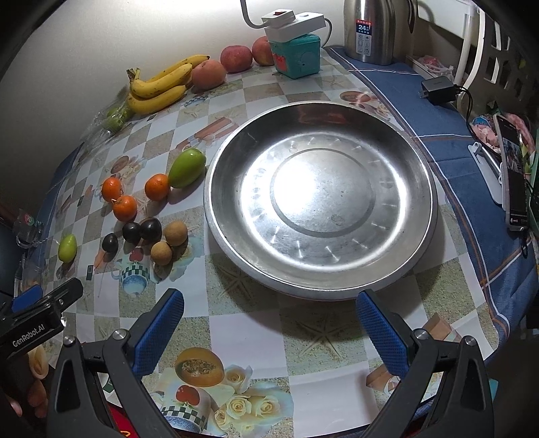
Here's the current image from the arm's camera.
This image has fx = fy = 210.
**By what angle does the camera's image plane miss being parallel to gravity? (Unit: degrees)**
Roughly 62 degrees.

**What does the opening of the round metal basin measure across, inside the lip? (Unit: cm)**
Roughly 22.3cm.

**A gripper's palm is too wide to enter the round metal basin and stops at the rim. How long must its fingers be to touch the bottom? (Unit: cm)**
Roughly 3.1cm.

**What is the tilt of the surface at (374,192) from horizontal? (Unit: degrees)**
Roughly 2 degrees.

